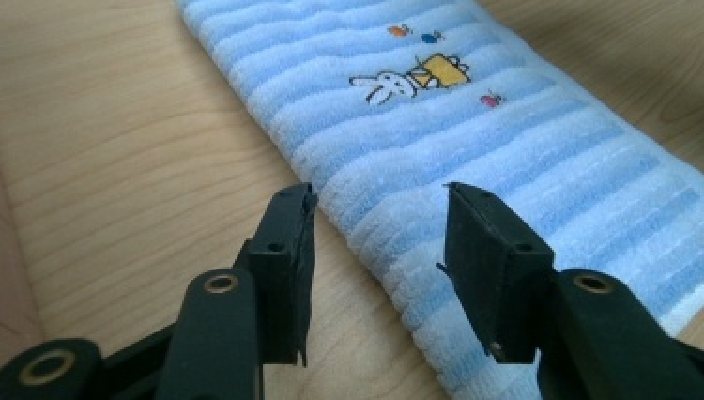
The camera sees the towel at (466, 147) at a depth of 6 in.
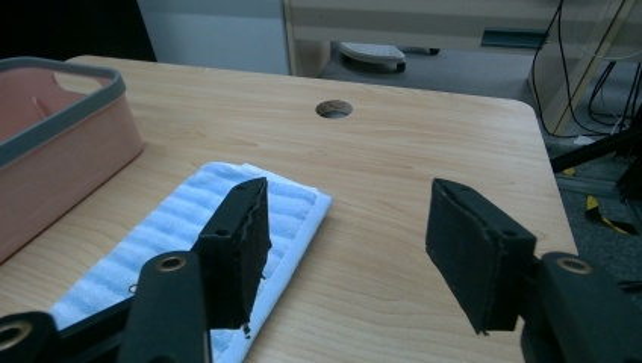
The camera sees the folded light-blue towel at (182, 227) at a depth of 10 in.
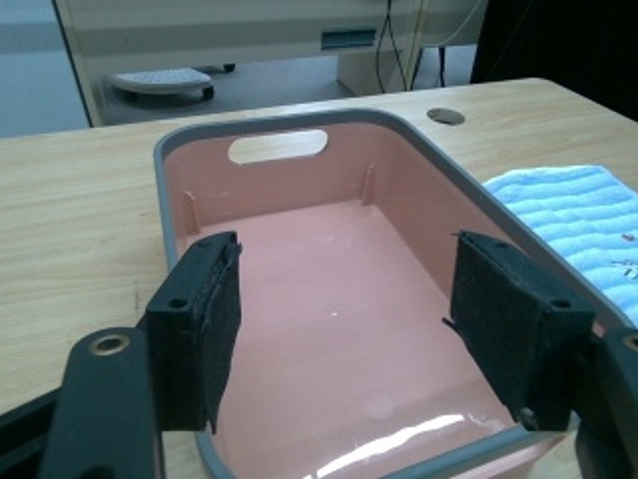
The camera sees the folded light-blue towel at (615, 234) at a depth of 15 in.
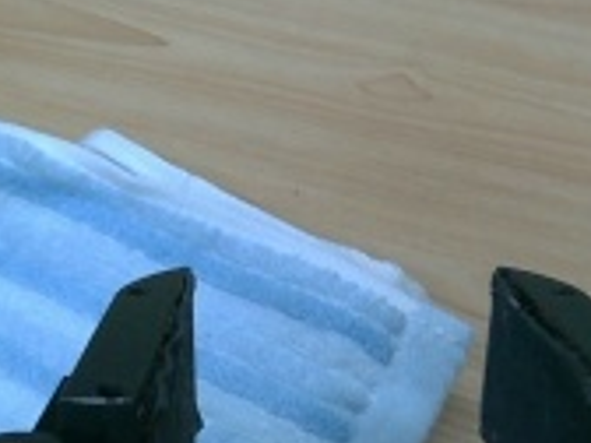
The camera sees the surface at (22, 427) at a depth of 5 in.
